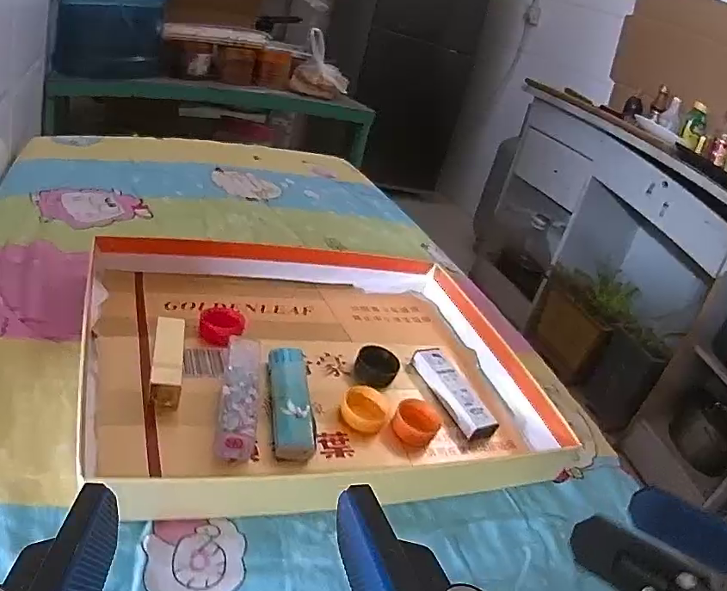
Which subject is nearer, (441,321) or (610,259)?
(441,321)

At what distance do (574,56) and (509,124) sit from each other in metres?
0.491

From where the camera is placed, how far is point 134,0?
101.3cm

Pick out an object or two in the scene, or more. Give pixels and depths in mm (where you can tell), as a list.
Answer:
- gold box (169, 366): 282 mm
- shallow cardboard tray (328, 488)
- teal box (291, 400): 300 mm
- white box (457, 391): 363 mm
- clear patterned box (239, 400)
- kitchen counter (711, 189)

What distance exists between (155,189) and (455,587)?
0.554 metres

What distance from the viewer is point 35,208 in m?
0.444

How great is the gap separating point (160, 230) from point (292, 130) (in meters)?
2.306

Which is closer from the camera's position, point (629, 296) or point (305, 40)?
point (629, 296)

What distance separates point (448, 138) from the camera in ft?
8.468

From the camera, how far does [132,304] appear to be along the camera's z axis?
350 mm

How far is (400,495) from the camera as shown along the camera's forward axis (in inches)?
10.67

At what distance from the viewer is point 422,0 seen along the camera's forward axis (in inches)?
83.69

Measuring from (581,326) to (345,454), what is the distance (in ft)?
4.441

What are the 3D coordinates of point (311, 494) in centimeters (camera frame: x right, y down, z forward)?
(-2.2, 9.4, 24.0)

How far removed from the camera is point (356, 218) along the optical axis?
0.637 metres

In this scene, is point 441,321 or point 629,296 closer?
point 441,321

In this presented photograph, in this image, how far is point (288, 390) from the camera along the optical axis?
0.306 meters

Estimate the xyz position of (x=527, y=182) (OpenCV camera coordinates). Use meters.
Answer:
(0.564, -0.380, 1.711)
